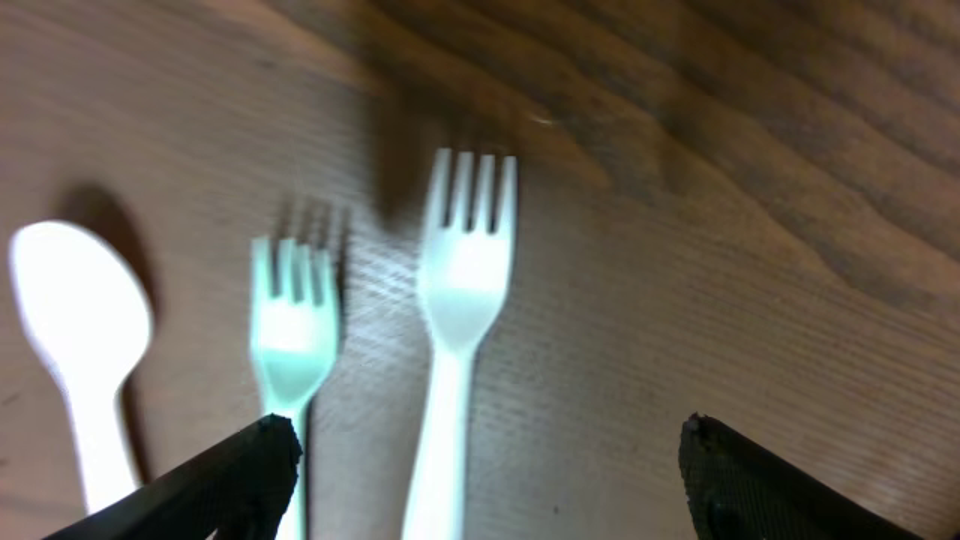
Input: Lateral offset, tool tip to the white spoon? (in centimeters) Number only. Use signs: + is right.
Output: -11.6
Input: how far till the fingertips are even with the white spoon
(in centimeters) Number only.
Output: 5.0
